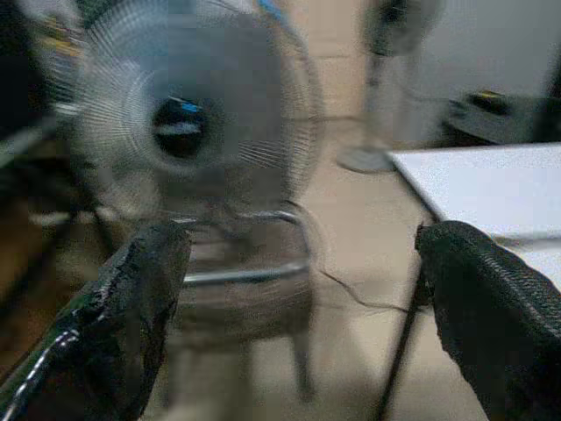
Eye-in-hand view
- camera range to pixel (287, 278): 687 millimetres
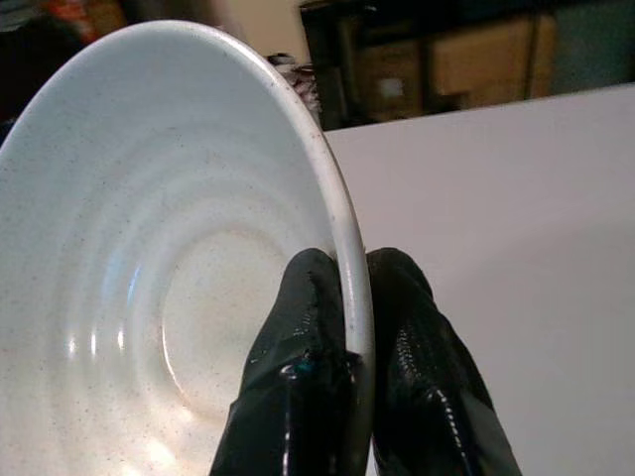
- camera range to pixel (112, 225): 154 millimetres
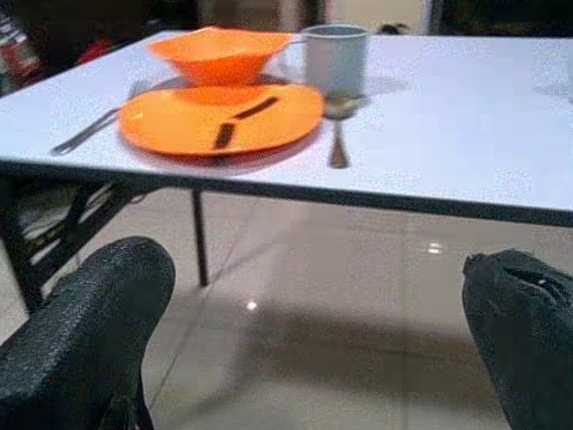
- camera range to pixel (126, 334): 76 millimetres
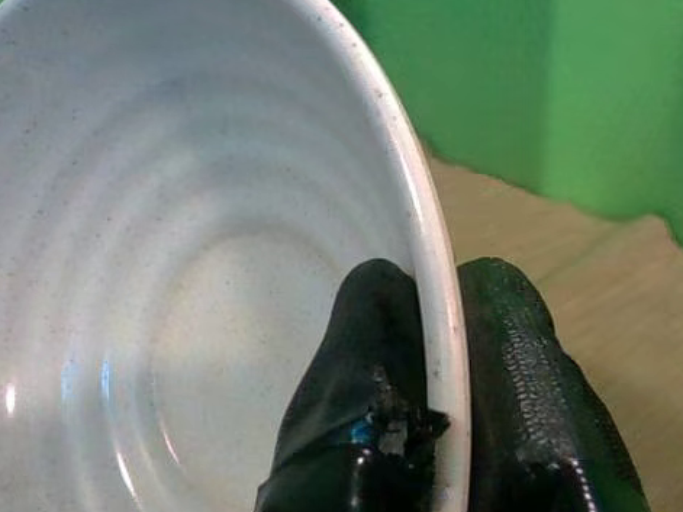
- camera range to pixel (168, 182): 145 millimetres
